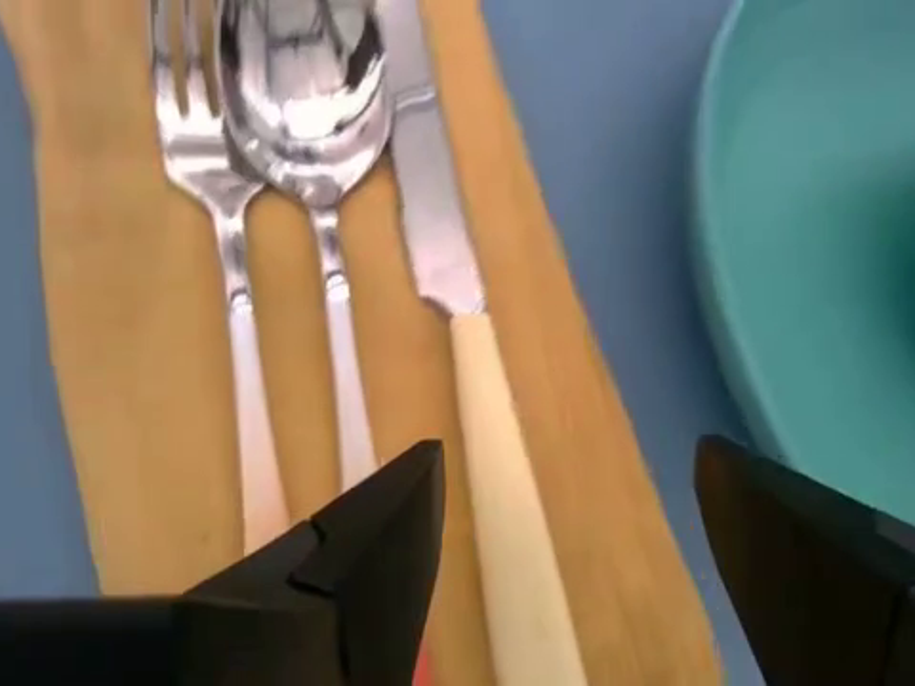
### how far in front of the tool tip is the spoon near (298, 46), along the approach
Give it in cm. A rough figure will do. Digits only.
8

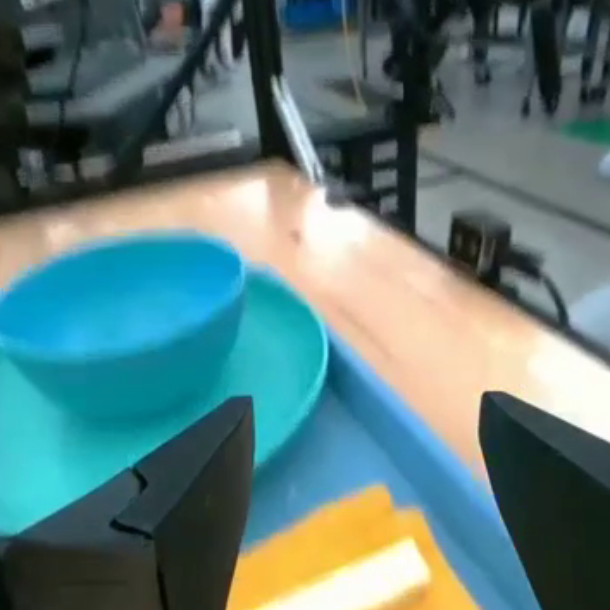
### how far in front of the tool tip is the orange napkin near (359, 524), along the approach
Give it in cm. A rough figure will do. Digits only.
11

